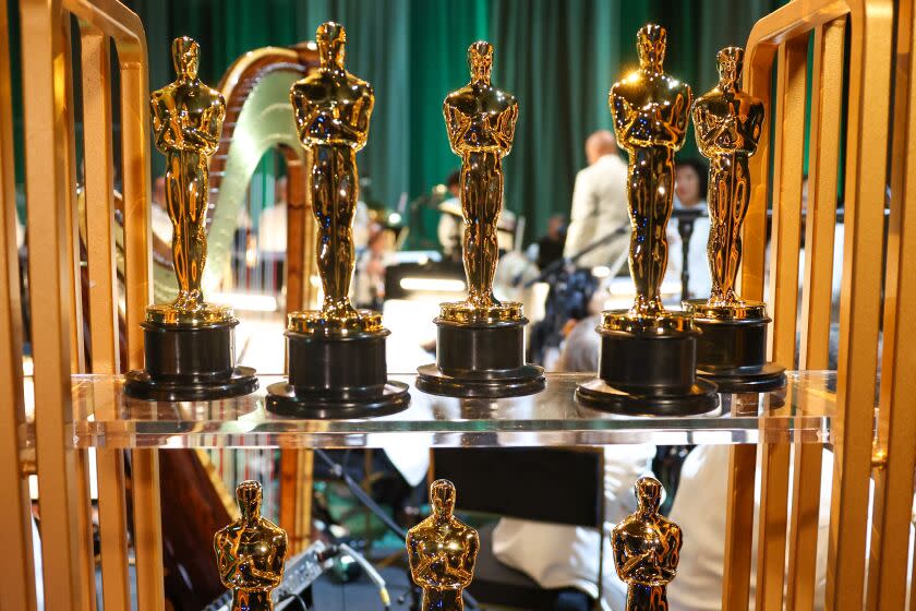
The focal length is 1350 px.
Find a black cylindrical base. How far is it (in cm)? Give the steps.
Position in the image: (337, 378)
Opposite edges: (267, 387), (406, 384)
Span in pixels = √((406 - 267)² + (387 - 384)²) = 139 px
True span ≈ 12.5 cm
Distance from the camera = focal length × true span / span in pixels = 1350 × 12.5 / 139 = 121.4 cm
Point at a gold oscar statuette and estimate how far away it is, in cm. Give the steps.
Position in the image: (334, 189)
Opposite edges: (330, 22), (337, 415)
Span in pixels = √((337 - 330)² + (415 - 22)²) = 393 px
True span ≈ 35.4 cm
Distance from the camera = focal length × true span / span in pixels = 1350 × 35.4 / 393 = 121.6 cm
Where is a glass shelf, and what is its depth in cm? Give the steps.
Position in the image: (448, 420)
Opposite edges: (77, 420), (830, 415)
Span in pixels = √((830 - 77)² + (420 - 415)²) = 753 px
True span ≈ 66.5 cm
Distance from the camera = focal length × true span / span in pixels = 1350 × 66.5 / 753 = 119.2 cm
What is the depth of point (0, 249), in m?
1.143
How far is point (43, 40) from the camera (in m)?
1.128
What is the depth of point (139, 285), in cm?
141.1
